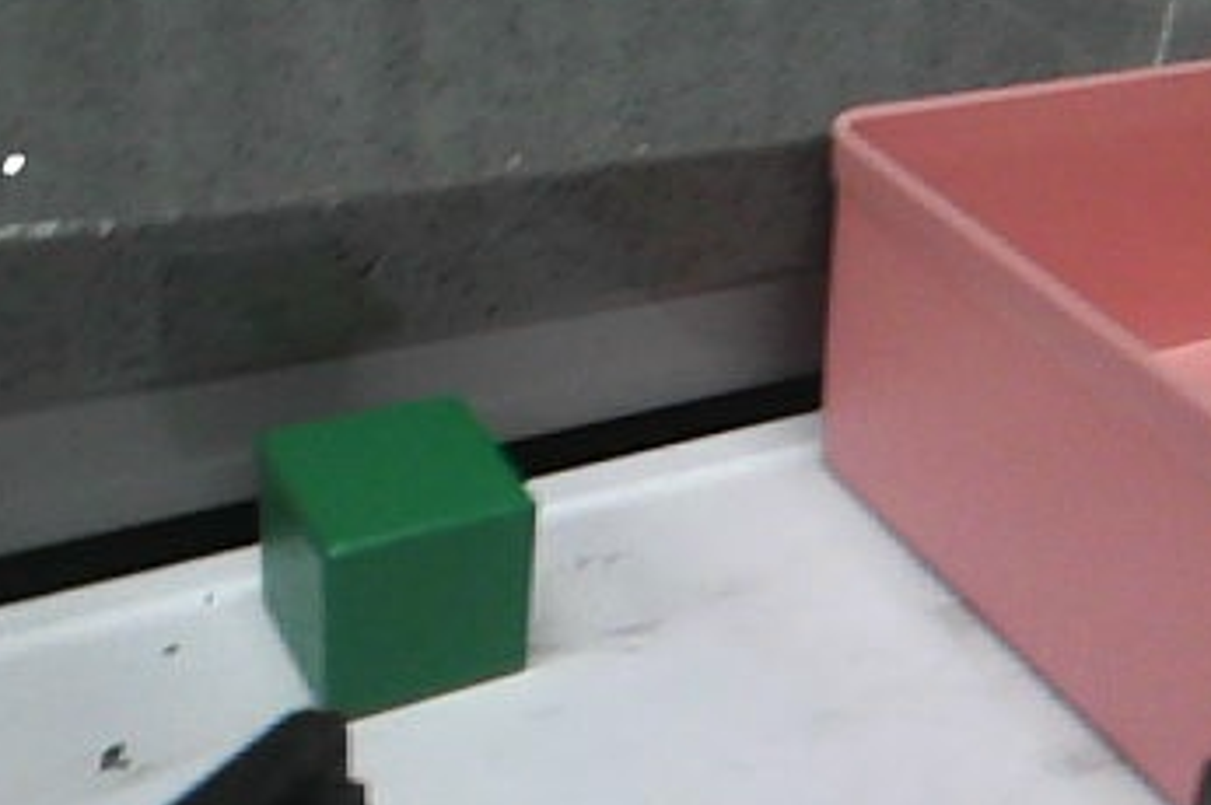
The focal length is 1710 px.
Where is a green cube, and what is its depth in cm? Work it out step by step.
Position in the image: (397, 516)
Edges: (371, 410), (428, 695)
Size in the image = √((428 − 371)² + (695 − 410)²) = 291 px
Real size ≈ 6.7 cm
Depth = focal length × real size / size in the image = 1710 × 6.7 / 291 = 39.4 cm
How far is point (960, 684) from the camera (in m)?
0.424
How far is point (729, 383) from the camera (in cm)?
49.5
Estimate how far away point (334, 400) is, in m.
0.425
